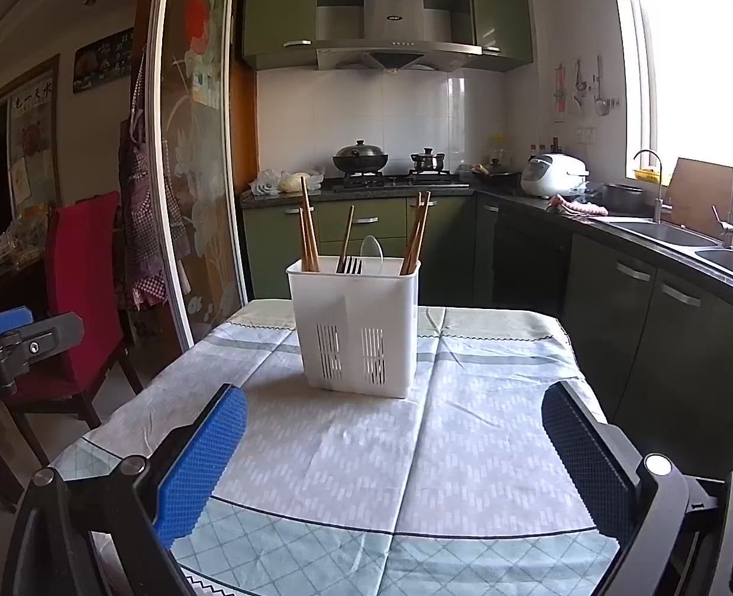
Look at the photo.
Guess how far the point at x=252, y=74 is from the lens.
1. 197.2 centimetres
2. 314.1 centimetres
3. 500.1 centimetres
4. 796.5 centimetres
1
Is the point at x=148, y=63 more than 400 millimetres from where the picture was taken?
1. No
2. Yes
2
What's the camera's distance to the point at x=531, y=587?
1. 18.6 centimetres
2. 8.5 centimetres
1
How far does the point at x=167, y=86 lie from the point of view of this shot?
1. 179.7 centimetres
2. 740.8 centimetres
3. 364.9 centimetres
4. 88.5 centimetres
4
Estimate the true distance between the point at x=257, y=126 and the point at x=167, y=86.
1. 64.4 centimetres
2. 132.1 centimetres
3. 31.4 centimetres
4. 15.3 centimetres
2
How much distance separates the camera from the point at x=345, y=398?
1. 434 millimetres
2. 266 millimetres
1
